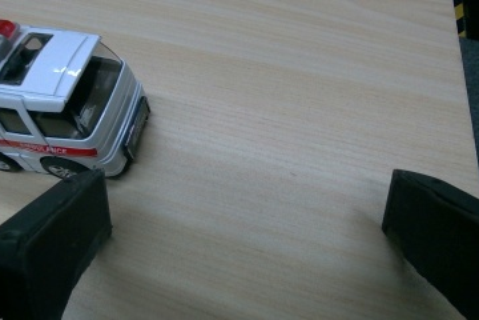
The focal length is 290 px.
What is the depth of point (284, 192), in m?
0.103
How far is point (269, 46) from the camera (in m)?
0.139
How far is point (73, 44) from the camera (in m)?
0.083
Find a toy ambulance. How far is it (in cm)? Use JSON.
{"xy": [49, 112], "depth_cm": 7.9}
